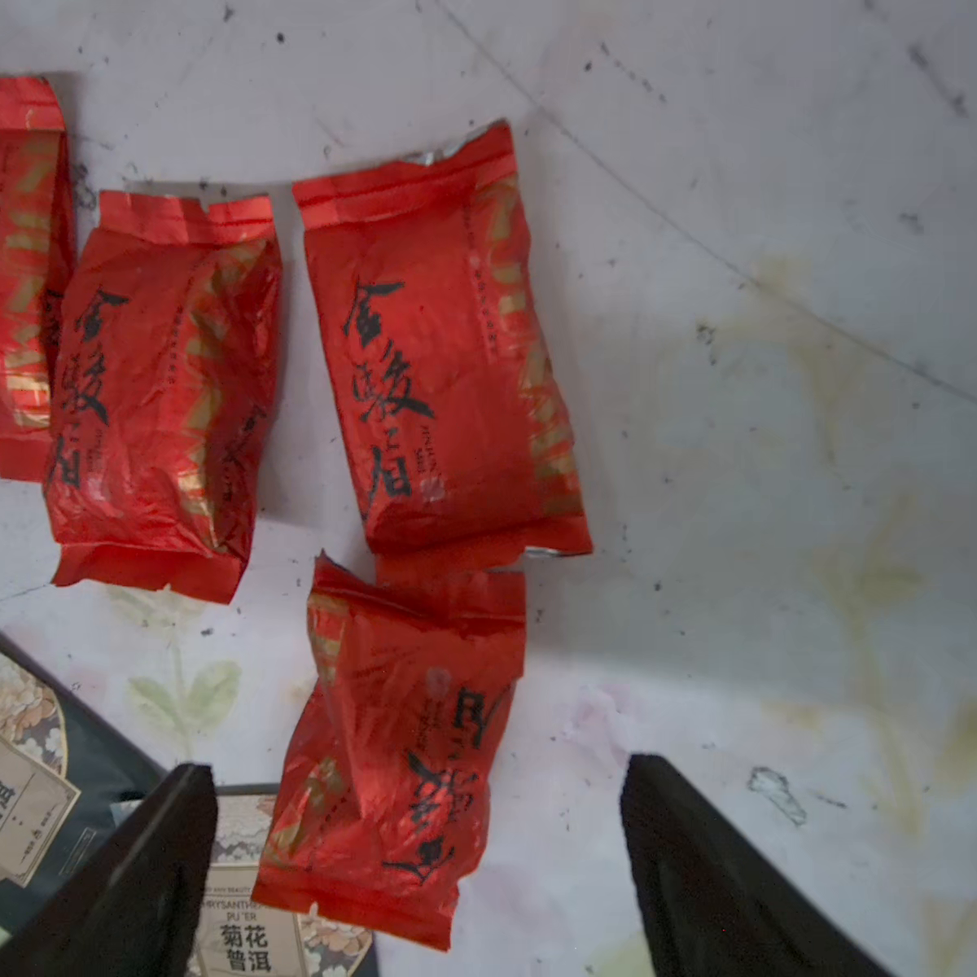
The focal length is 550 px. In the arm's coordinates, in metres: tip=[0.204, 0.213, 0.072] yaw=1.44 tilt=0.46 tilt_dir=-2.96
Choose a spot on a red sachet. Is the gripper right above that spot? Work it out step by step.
Red sachet: at (401, 719)
Going straight down, the gripper lands at: (438, 706)
Offset right in the picture ~ -0.009 m
Offset up in the picture ~ -0.003 m
Picture right, in the arm's axes = (cos(yaw), sin(yaw)) = (cos(1.44), sin(1.44)) = (0.130, 0.991)
Picture up, in the arm's axes = (-sin(yaw), cos(yaw)) = (-0.991, 0.130)
Move = offset right * picture right + offset up * picture up = -0.009 * (0.130, 0.991) + (-0.003) * (-0.991, 0.130) = (0.002, -0.009) m
New position = tip + move = (0.204, 0.213) + (0.002, -0.009) = (0.206, 0.204) m
Length of the move = sqrt(0.002**2 + (-0.009)**2) = 0.009 m
Lined up (within 0.02 m)? 0.009 < 0.02, so yes
